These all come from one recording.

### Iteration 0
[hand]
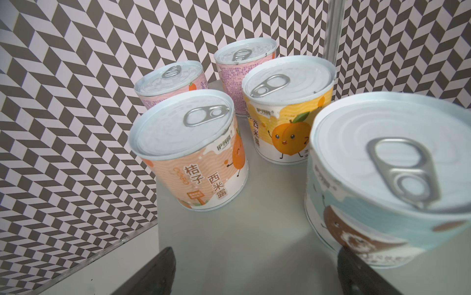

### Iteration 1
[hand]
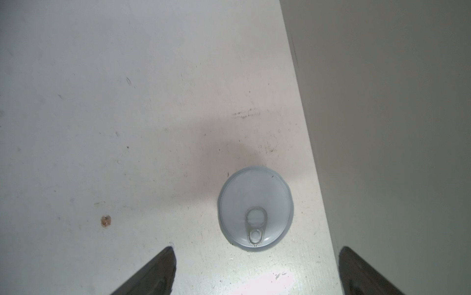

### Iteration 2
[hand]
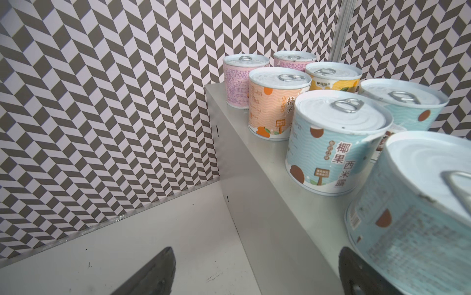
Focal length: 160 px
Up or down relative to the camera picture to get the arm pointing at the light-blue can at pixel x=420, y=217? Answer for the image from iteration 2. up
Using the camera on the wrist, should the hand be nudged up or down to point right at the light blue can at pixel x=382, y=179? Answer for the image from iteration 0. up
